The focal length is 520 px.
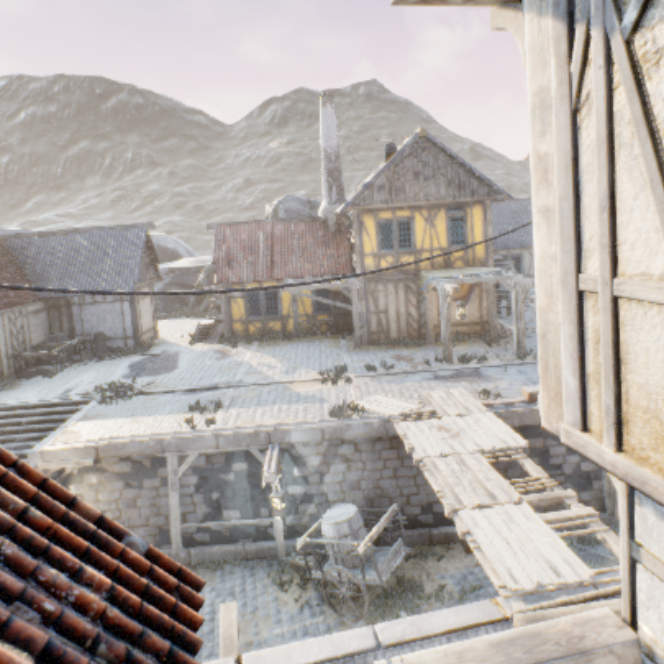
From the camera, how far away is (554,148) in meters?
3.00

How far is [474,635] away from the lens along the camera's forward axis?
7.36 m

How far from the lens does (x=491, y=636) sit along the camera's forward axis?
334cm

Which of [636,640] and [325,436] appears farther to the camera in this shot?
[325,436]

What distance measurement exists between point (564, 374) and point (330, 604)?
11.1 metres

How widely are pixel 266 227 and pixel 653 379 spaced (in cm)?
2503

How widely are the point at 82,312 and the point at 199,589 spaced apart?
78.9ft

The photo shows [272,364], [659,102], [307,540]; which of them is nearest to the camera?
[659,102]

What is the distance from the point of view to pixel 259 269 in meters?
25.3

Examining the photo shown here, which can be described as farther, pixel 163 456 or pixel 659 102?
pixel 163 456

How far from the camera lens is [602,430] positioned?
309 cm

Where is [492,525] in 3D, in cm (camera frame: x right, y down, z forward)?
(267, 315, 931)

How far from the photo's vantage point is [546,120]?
3.09 metres

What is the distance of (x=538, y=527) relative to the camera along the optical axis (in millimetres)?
9167

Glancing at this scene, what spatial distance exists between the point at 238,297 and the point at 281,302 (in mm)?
2085

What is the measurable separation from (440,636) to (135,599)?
17.3 feet

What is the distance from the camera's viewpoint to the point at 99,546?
3521mm

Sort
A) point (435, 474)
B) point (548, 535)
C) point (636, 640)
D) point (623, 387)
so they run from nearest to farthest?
1. point (623, 387)
2. point (636, 640)
3. point (548, 535)
4. point (435, 474)

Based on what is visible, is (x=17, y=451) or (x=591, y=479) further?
(x=17, y=451)

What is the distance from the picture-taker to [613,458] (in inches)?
116

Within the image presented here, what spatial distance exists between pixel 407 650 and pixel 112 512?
10.3 m

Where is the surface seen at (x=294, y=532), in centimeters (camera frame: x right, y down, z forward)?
(-105, 526, 1490)

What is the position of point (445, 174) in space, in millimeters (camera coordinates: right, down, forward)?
(4696, -6662, 21352)
